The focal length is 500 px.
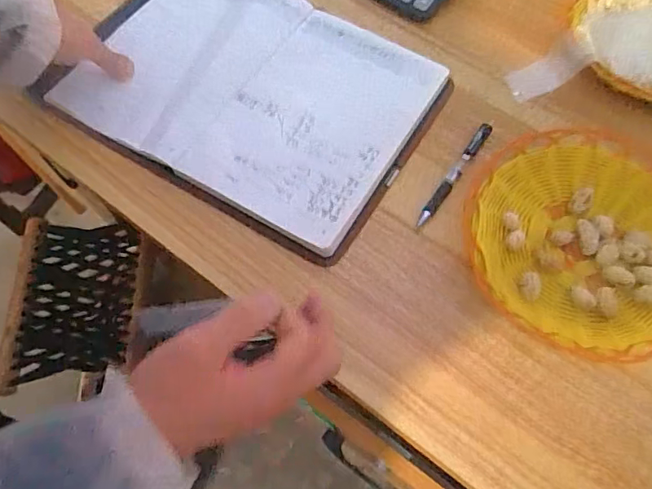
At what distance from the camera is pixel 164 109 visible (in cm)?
50.2

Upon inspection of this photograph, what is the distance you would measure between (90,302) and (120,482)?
27.21 inches

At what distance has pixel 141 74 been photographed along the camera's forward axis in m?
0.535

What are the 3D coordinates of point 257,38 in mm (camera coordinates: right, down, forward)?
(-73, -221, 542)

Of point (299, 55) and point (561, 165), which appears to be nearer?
point (561, 165)

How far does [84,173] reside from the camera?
0.488 m

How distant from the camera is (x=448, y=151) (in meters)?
0.493

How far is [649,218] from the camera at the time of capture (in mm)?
440

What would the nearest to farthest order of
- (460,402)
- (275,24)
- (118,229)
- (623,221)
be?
1. (460,402)
2. (623,221)
3. (275,24)
4. (118,229)

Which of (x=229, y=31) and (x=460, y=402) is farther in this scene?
(x=229, y=31)

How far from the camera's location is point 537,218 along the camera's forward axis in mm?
446

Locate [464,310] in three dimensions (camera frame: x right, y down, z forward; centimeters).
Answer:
(11.7, 5.6, 41.9)

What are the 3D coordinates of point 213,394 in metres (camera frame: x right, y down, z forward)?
(-0.067, 0.089, 0.302)

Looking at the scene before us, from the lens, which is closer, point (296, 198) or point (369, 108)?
point (296, 198)

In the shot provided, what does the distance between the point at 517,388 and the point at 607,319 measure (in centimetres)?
9.4

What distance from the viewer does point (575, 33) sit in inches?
20.69

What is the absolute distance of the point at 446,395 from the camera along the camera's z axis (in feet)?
1.298

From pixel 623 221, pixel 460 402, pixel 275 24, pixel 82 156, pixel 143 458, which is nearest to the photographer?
pixel 143 458

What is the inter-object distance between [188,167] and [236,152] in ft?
0.150

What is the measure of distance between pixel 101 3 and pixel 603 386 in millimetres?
647

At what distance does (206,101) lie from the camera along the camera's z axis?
1.653ft

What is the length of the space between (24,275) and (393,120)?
2.537 ft

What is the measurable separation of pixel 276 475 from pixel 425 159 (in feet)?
2.618
